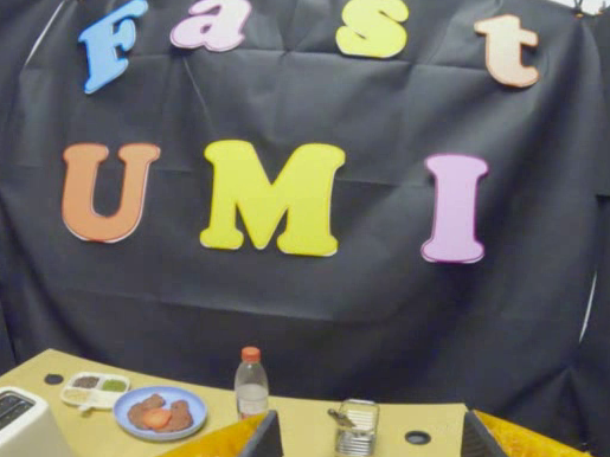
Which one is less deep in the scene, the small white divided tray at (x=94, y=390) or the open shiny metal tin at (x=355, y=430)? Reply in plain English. Between the open shiny metal tin at (x=355, y=430) and the small white divided tray at (x=94, y=390), the nearer to the camera turns out to be the open shiny metal tin.
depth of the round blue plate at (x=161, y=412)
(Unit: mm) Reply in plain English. The estimated depth of the round blue plate at (x=161, y=412) from the camera is 669 millimeters.
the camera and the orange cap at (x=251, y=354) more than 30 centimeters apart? yes
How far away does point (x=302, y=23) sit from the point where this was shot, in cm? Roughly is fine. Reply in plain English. Point (x=302, y=23) is at a depth of 91 centimeters.
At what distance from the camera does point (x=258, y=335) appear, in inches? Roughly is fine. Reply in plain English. Point (x=258, y=335) is at a depth of 38 inches.
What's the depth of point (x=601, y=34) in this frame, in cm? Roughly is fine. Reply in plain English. Looking through the camera, point (x=601, y=34) is about 74 centimeters away.
